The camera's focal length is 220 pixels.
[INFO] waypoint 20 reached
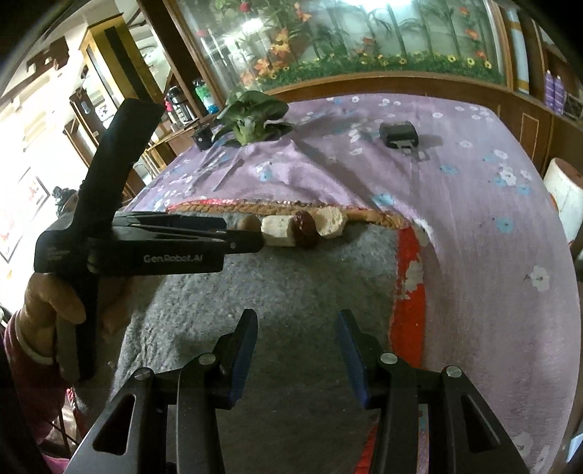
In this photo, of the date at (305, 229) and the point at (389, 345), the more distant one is the date at (305, 229).
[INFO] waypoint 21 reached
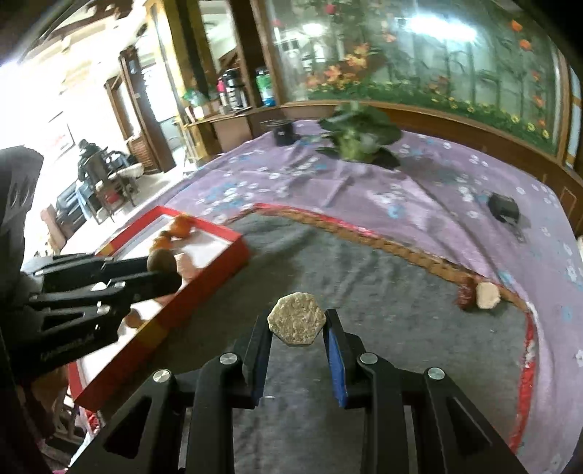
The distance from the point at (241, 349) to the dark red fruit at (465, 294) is 0.185 metres.
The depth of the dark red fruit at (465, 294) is 0.153 metres.
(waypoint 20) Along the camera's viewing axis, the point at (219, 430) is 0.114 metres out.
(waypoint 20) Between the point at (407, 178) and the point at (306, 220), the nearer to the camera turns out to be the point at (306, 220).
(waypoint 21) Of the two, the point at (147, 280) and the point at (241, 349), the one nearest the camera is the point at (241, 349).
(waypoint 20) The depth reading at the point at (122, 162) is 0.084 metres.
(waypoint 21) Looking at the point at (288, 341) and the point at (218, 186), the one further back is the point at (218, 186).
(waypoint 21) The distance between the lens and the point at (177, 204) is 0.407 metres.
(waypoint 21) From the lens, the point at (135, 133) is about 2.993 metres away.
